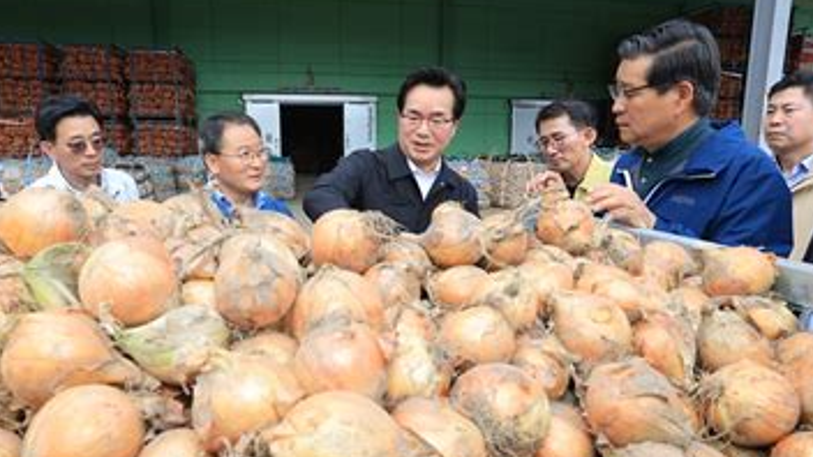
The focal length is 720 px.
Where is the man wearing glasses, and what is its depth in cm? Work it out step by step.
Location: (687, 148)
Endpoints: (631, 38), (735, 243)
Size in pixels = √((735 - 631)² + (243 - 38)²) = 230 px
Actual size ≈ 68.0 cm
Distance from the camera = focal length × actual size / size in pixels = 720 × 68.0 / 230 = 212.9 cm
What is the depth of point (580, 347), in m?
1.32
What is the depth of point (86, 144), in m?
3.05
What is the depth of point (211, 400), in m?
1.07
